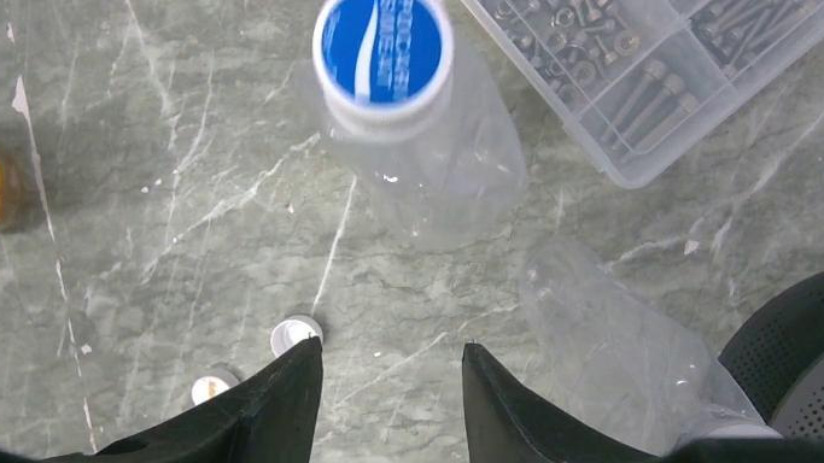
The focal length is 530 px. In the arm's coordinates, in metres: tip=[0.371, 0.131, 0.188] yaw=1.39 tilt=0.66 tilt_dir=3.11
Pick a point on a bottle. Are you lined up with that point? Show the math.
Bottle: at (440, 205)
Where the gripper would land if lowered vertically: (435, 253)
Error right in the picture ≈ 0.004 m
Error up in the picture ≈ 0.029 m
Picture right, in the arm's axes = (cos(yaw), sin(yaw)) = (cos(1.39), sin(1.39)) = (0.180, 0.984)
Picture up, in the arm's axes = (-sin(yaw), cos(yaw)) = (-0.984, 0.180)
Move = error right · picture right + error up · picture up = 0.004 · (0.180, 0.984) + 0.029 · (-0.984, 0.180) = (-0.028, 0.009) m
Goal = tip + move = (0.371, 0.131) + (-0.028, 0.009) = (0.343, 0.140) m
Length of the move = √((-0.028)² + 0.009²) = 0.029 m
Lined up (within 0.02 m)? 0.029 ≥ 0.02, so no
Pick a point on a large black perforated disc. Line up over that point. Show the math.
Large black perforated disc: at (820, 310)
Where the gripper would land if lowered vertically: (435, 253)
Error right in the picture ≈ 0.209 m
Error up in the picture ≈ -0.023 m
Picture right, in the arm's axes = (cos(yaw), sin(yaw)) = (cos(1.39), sin(1.39)) = (0.180, 0.984)
Picture up, in the arm's axes = (-sin(yaw), cos(yaw)) = (-0.984, 0.180)
Move = error right · picture right + error up · picture up = 0.209 · (0.180, 0.984) + (-0.023) · (-0.984, 0.180) = (0.060, 0.202) m
Goal = tip + move = (0.371, 0.131) + (0.060, 0.202) = (0.431, 0.333) m
Length of the move = √(0.060² + 0.202²) = 0.211 m
Lined up before the move (within 0.02 m)? 0.211 ≥ 0.02, so no
